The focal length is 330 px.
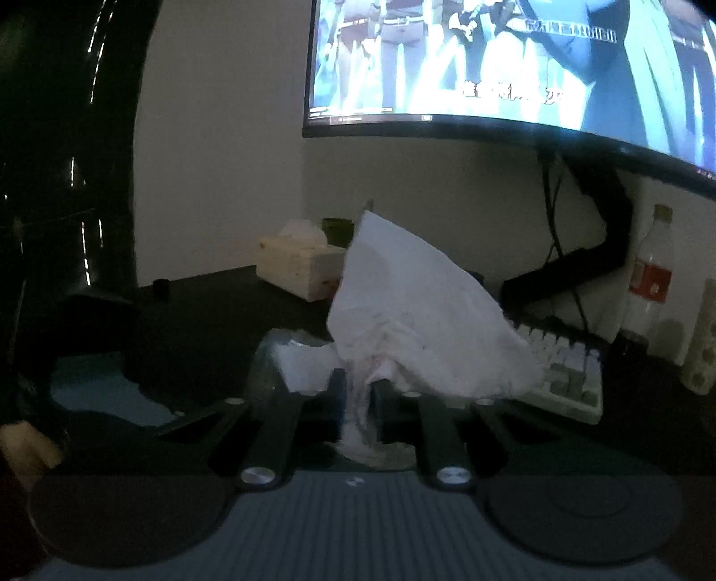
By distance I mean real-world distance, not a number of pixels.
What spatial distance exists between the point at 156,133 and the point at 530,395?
1.228 meters

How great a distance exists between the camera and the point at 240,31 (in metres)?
0.740

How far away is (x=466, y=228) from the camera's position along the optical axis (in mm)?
593

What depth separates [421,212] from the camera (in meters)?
0.642

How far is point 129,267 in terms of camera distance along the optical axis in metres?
1.048

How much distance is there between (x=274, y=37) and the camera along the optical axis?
2.341ft

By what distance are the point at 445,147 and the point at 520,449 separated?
629 mm

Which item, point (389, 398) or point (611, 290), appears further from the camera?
point (611, 290)

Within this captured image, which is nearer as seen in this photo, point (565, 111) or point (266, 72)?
point (565, 111)

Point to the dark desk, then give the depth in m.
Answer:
(210,313), 0.425 m

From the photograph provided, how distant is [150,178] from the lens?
952mm

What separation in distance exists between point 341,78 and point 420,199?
1.028ft

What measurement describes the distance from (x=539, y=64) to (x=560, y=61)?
0.96 inches

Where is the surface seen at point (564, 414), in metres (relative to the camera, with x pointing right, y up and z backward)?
(0.205, -0.116, -0.268)

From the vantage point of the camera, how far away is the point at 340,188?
74.6 centimetres

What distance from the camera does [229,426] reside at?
72mm

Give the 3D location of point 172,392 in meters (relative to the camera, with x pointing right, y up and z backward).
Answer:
(-0.162, -0.085, -0.259)
